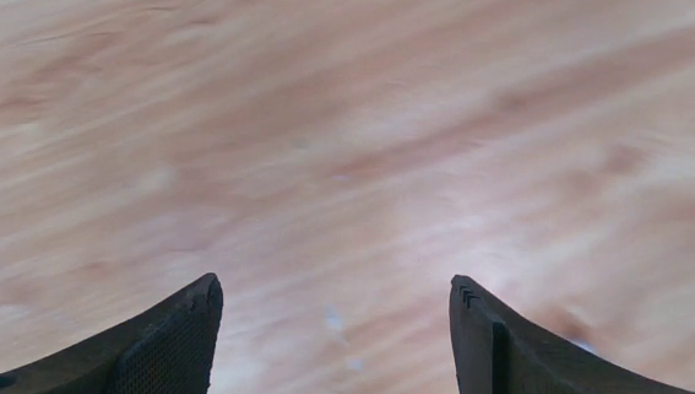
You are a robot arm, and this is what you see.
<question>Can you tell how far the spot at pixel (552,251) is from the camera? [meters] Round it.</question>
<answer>About 0.31 meters.</answer>
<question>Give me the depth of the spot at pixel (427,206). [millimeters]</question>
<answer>Somewhere near 309 millimeters.</answer>
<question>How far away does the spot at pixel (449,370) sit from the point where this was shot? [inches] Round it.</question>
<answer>Its depth is about 12 inches.</answer>
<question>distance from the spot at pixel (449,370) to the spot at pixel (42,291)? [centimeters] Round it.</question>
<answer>25 centimeters</answer>
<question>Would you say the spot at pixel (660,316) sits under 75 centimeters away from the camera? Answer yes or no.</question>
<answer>Yes.</answer>
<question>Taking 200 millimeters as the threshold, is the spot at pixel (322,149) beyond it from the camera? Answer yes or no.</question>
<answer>Yes.</answer>
